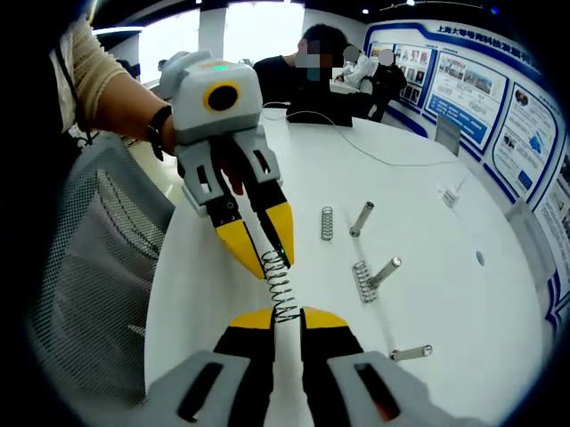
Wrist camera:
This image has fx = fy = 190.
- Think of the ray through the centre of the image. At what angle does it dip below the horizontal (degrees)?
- 47 deg
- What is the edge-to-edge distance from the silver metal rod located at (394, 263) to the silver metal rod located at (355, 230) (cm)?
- 7 cm
